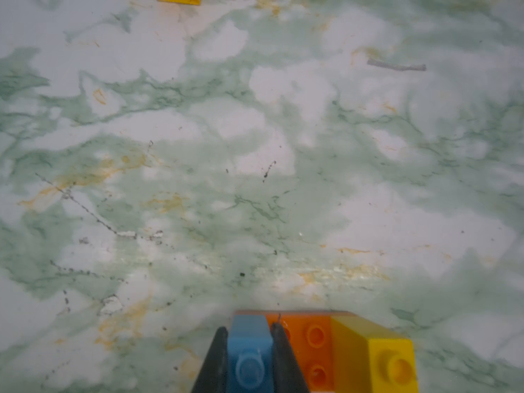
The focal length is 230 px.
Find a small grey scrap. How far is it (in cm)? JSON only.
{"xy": [396, 67], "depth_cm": 16.6}
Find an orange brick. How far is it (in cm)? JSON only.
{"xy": [309, 350], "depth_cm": 11.0}
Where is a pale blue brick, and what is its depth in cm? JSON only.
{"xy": [249, 364], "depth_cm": 7.0}
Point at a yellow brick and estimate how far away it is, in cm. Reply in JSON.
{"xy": [392, 372], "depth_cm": 7.8}
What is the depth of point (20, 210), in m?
0.135
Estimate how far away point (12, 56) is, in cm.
15.7
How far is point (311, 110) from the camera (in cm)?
15.6
